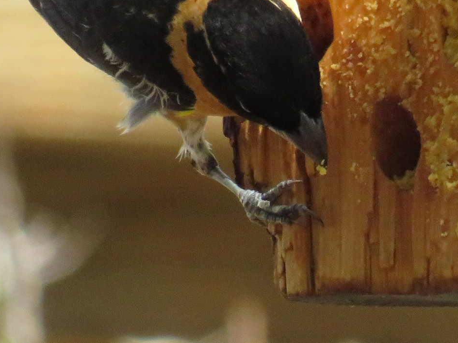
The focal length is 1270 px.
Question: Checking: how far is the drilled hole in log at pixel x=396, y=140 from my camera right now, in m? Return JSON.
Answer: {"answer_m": 0.426}

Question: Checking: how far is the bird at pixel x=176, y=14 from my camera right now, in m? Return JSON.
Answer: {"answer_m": 0.451}

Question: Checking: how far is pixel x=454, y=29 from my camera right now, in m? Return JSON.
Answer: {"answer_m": 0.406}

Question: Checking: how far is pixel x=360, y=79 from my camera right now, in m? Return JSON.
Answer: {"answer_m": 0.419}

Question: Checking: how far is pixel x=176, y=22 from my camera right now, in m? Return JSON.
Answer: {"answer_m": 0.451}

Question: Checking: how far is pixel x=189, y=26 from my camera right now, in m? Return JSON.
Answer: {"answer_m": 0.441}

